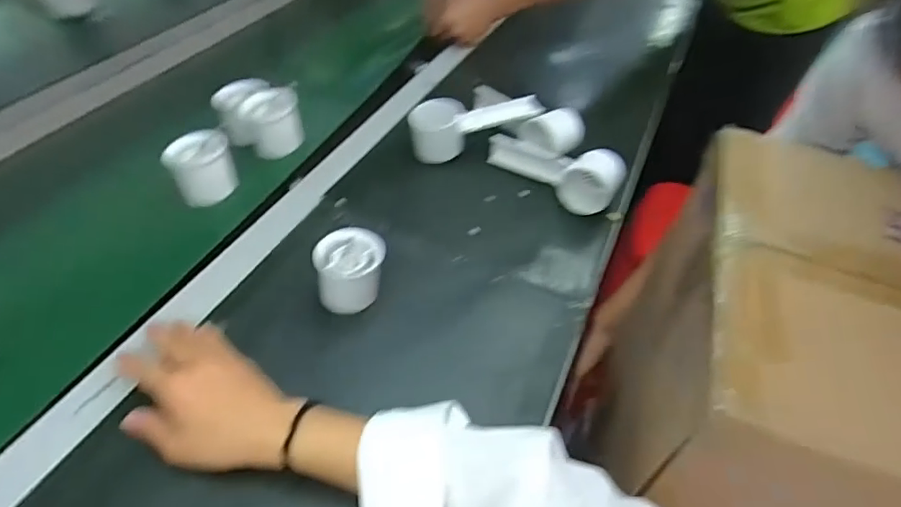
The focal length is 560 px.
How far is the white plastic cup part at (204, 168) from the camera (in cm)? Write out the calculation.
Endpoints: (184, 134), (224, 199)
Physical size ≈ 8.0 cm
Size in the image = √((224 - 184)² + (199 - 134)²) = 76 px
Distance = focal length · physical size / size in the image = 560 · 8.0 / 76 = 58.9 cm
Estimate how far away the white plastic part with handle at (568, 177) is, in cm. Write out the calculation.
Endpoints: (487, 161), (624, 180)
Physical size ≈ 16.2 cm
Size in the image = √((624 - 487)² + (180 - 161)²) = 138 px
Distance = focal length · physical size / size in the image = 560 · 16.2 / 138 = 65.7 cm
